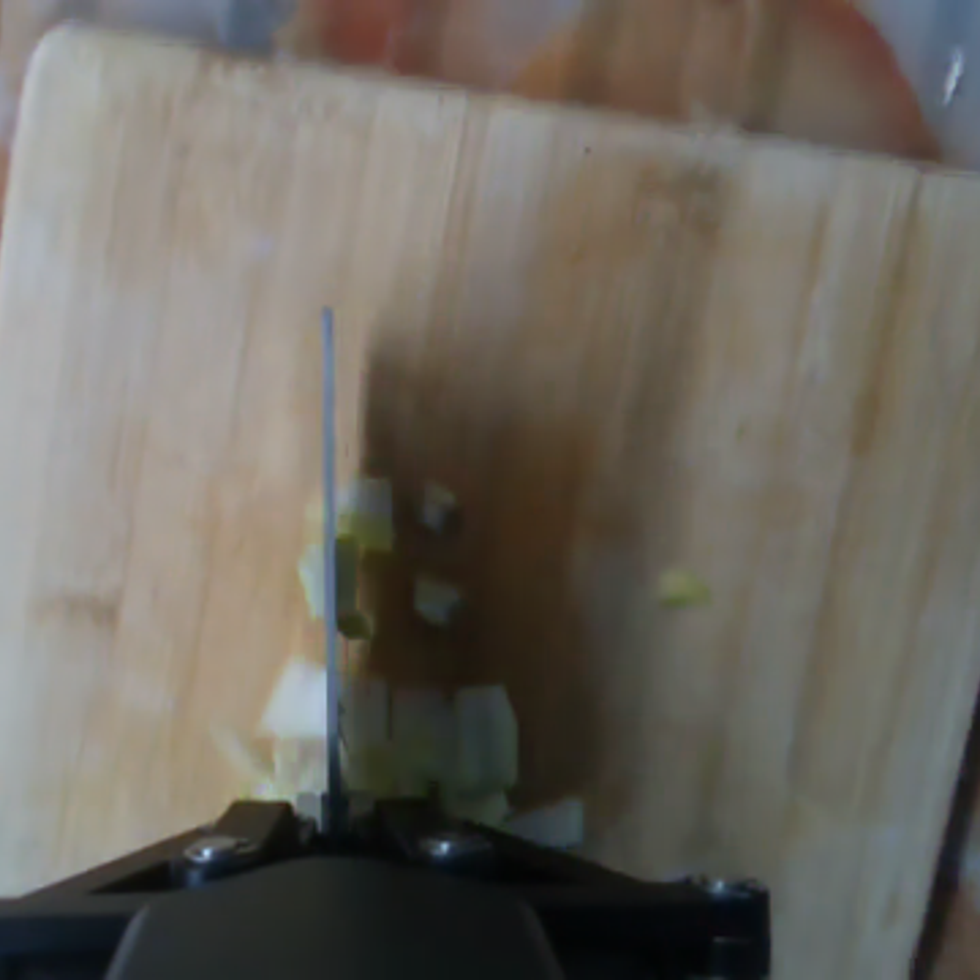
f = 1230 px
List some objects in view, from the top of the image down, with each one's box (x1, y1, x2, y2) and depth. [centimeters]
chopped pale green vegetable: [305, 476, 395, 553], 27.9 cm
chopped pale green vegetable: [419, 482, 457, 534], 28.0 cm
chopped pale green vegetable: [297, 539, 359, 618], 28.0 cm
chopped pale green vegetable: [659, 569, 710, 607], 28.1 cm
chopped pale green vegetable: [414, 574, 463, 629], 28.3 cm
chopped pale green vegetable: [338, 610, 376, 640], 28.3 cm
chopped pale green vegetable: [261, 659, 329, 740], 28.6 cm
chopped pale green vegetable: [343, 675, 392, 746], 28.3 cm
chopped pale green vegetable: [446, 686, 520, 795], 28.3 cm
chopped pale green vegetable: [392, 689, 457, 792], 28.2 cm
chopped pale green vegetable: [210, 724, 272, 784], 28.7 cm
chopped pale green vegetable: [272, 738, 327, 798], 28.6 cm
chopped pale green vegetable: [343, 740, 400, 798], 27.8 cm
chopped pale green vegetable: [441, 792, 512, 828], 28.1 cm
chopped pale green vegetable: [506, 798, 585, 849], 28.8 cm

